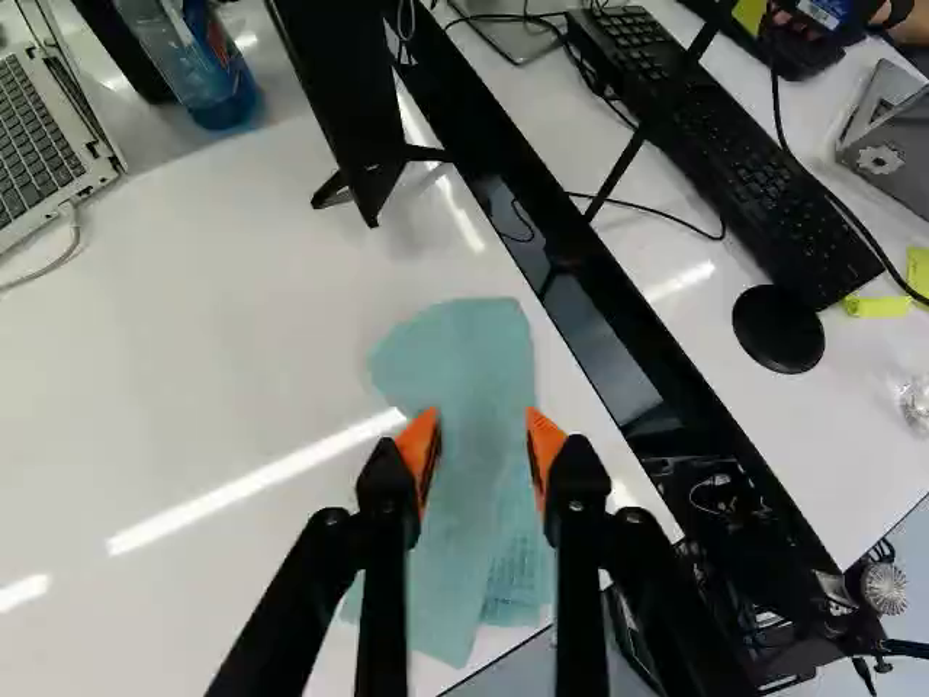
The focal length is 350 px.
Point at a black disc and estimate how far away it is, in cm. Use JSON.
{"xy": [778, 330], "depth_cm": 32.4}
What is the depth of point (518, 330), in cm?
31.3
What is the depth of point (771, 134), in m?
0.398
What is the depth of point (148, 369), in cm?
29.9
